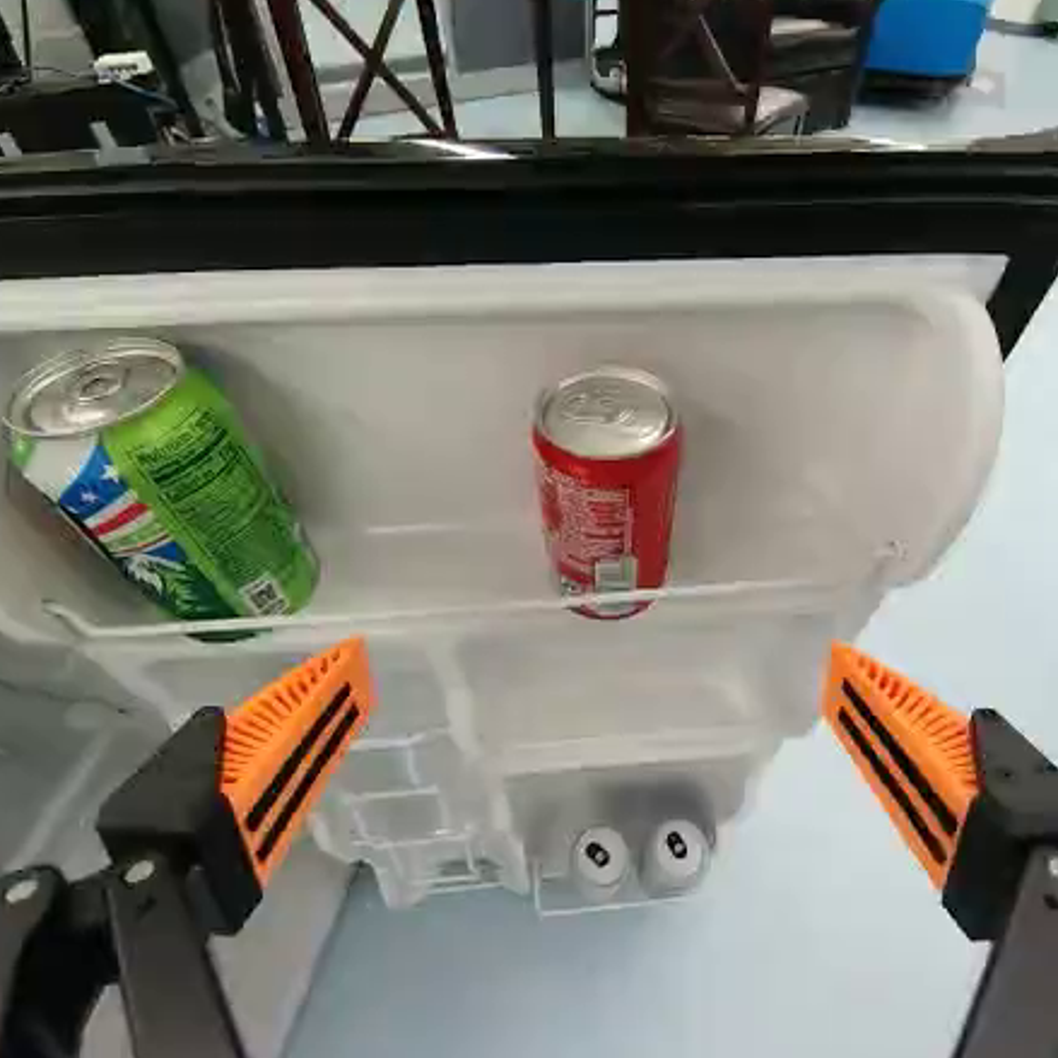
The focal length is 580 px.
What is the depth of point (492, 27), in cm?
287.3
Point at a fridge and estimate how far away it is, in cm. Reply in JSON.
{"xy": [830, 297], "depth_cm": 20.8}
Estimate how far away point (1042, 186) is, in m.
0.194
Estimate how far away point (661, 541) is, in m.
0.238
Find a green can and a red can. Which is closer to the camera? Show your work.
Green can: pixel (128, 437), depth ≈ 17.9 cm
Red can: pixel (606, 425), depth ≈ 20.6 cm
Comparison: 17.9 < 20.6
Answer: green can
